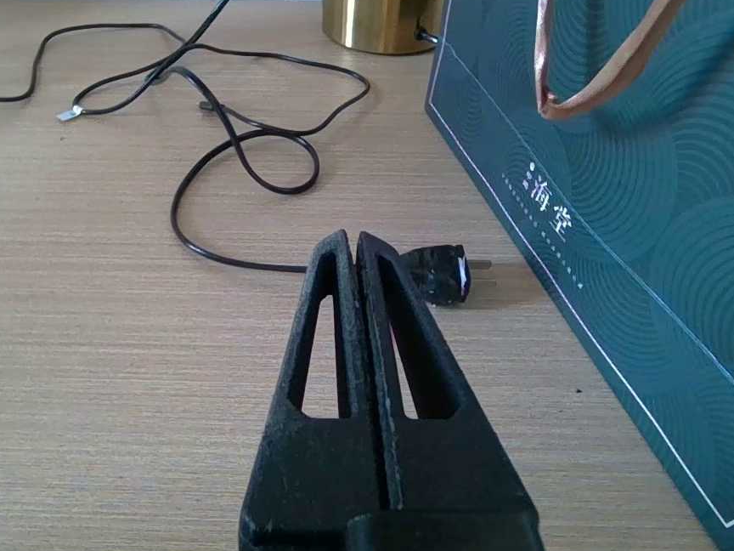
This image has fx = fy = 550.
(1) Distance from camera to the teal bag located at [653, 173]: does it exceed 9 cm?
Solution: Yes
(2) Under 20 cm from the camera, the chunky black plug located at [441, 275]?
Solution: No
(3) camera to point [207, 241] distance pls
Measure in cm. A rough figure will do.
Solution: That's 31 cm.
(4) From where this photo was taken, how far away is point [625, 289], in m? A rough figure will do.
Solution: Roughly 0.25 m from the viewpoint.
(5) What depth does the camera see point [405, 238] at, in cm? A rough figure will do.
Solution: Depth: 32 cm.
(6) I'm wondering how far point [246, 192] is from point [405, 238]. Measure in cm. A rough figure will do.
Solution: Best guess: 10 cm.
